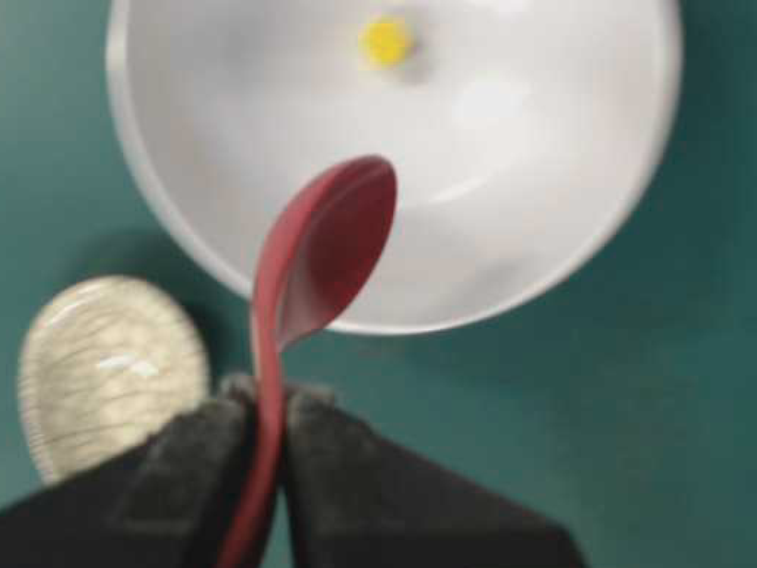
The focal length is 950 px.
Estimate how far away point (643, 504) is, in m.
0.33
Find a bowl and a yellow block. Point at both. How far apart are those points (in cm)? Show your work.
Bowl: pixel (185, 176), depth ≈ 28.5 cm
Yellow block: pixel (385, 40), depth ≈ 30.2 cm
Difference in the image plane ≈ 7.7 cm
Depth difference = 30.2 - 28.5 = 1.7 cm
Straight-line distance = √(difference in the image plane² + depth difference²) = √(7.7² + 1.7²) = 7.9 cm
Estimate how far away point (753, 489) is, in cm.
32.6
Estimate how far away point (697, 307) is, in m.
0.32
